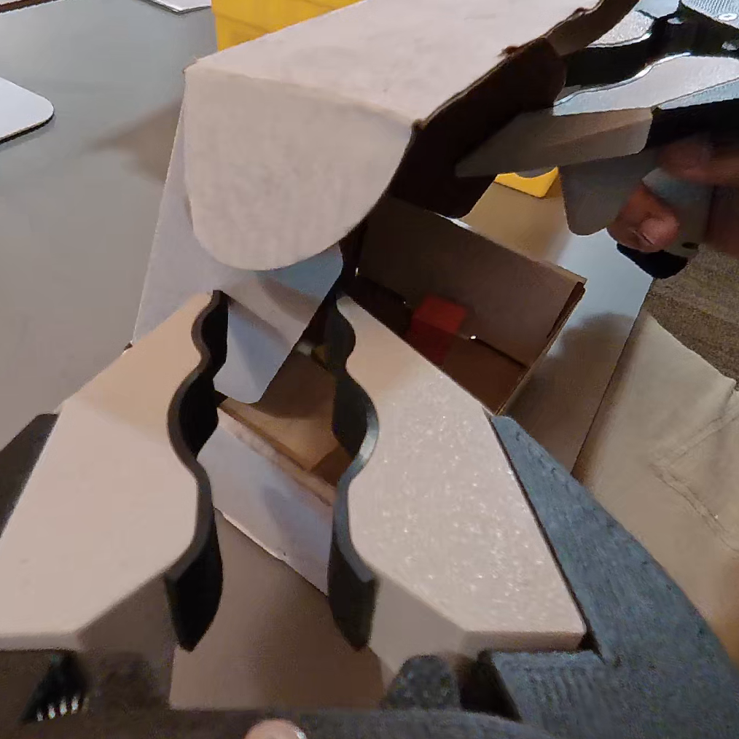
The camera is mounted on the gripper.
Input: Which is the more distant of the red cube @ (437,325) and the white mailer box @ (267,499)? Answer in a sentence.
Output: The red cube is the more distant one.
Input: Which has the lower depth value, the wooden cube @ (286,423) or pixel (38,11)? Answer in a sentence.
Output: The wooden cube @ (286,423) is nearer the lens.
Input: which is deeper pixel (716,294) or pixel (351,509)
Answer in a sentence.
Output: I'd go with pixel (716,294).
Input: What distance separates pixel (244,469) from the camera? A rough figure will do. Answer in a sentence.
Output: That's 194mm.
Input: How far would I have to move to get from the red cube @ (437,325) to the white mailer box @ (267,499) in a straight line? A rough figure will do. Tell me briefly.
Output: Straight line: 120mm.
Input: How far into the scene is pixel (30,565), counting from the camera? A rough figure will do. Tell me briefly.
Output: Somewhere near 66mm.
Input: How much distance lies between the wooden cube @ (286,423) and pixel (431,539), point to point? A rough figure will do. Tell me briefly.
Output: roughly 117mm
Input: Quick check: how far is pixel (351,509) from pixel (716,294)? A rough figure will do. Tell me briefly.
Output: roughly 1908mm
